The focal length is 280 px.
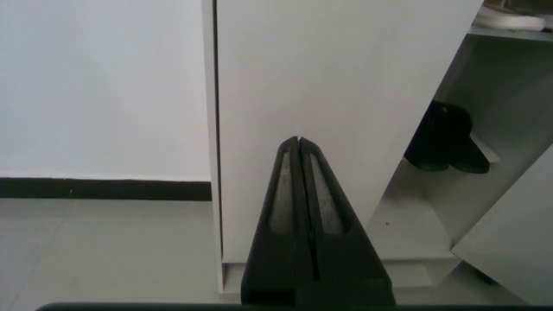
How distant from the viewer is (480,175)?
21.95 inches

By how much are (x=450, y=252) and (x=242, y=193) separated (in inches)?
19.89

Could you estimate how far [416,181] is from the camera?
75.1 cm

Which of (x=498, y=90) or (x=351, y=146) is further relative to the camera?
(x=498, y=90)

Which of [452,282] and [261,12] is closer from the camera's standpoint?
[261,12]

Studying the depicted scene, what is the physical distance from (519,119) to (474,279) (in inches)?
18.55

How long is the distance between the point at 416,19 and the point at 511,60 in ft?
1.262

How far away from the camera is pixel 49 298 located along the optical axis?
0.585 metres

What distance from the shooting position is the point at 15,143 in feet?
2.152

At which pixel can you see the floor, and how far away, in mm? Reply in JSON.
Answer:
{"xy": [104, 250], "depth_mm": 673}

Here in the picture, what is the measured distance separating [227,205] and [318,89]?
0.205 metres

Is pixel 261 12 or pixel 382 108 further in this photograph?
pixel 382 108

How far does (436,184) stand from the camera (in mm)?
688

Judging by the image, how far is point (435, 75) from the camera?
12.01 inches

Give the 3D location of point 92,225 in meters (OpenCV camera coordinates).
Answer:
(-0.464, 0.171, 0.714)

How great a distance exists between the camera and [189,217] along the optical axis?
2.481 ft

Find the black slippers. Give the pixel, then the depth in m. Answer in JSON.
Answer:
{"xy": [445, 139], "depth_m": 0.513}

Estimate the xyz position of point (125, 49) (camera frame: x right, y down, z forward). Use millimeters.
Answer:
(-289, -210, 541)

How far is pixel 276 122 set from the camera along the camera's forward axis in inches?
12.54
